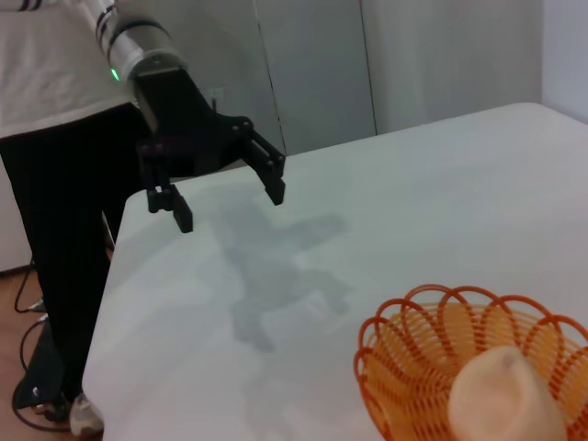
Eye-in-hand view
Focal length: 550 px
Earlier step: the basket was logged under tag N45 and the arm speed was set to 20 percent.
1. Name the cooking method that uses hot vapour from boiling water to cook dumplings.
Steaming
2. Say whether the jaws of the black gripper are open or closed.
Open
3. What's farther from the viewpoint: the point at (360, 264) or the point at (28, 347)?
the point at (28, 347)
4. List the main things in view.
Robot arm with gripper, white table, orange basket, pale rounded object
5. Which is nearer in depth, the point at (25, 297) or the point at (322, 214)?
the point at (322, 214)
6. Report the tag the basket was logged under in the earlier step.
The basket was logged under tag N45.
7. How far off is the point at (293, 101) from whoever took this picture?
1.97 metres
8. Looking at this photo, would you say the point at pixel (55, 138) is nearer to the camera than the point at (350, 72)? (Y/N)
Y
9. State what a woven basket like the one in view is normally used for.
Holding food or small items
